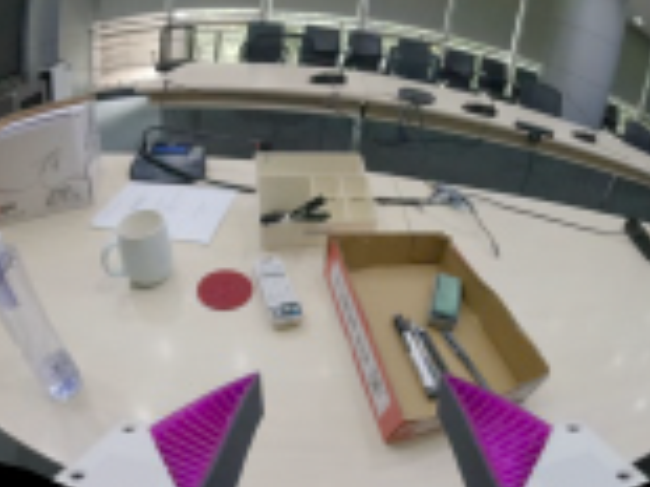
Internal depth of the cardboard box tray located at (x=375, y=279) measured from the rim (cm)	6.4 centimetres
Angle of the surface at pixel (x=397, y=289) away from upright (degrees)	90 deg
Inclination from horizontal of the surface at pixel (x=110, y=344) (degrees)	0 deg
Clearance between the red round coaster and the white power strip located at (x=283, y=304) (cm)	1.0 centimetres
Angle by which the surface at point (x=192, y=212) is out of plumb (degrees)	89 deg
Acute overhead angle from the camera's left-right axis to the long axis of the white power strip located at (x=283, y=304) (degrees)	69 deg
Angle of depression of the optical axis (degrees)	35 deg
